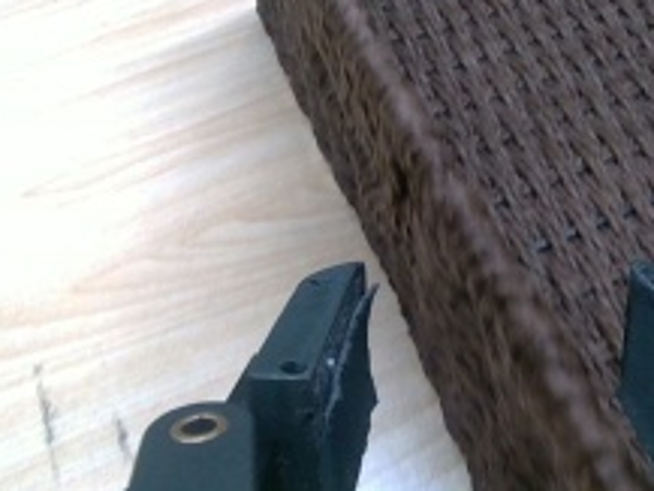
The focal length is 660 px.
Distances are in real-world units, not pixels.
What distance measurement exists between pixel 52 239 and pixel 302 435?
0.718 ft

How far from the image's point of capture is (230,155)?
28.2 centimetres

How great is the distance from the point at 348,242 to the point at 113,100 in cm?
13.4

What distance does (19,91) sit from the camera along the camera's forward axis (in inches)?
12.64

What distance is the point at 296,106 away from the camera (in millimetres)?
293

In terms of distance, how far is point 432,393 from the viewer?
20.7cm

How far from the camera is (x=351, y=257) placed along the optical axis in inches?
9.57

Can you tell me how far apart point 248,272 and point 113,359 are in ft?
0.177

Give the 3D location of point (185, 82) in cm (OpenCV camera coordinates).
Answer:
(-6.2, -7.3, 31.2)

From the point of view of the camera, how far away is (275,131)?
0.941 ft

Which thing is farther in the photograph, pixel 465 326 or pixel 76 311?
pixel 76 311

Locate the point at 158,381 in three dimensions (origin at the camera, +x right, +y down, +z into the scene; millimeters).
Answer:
(-55, 45, 226)

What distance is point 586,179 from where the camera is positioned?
235 millimetres

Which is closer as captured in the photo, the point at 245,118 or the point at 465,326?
the point at 465,326

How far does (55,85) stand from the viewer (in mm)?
321

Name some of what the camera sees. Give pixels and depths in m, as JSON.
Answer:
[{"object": "bench", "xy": [19, 188], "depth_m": 0.286}]

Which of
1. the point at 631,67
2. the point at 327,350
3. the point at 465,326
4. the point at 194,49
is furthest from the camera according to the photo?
the point at 194,49

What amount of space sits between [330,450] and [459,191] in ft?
0.172
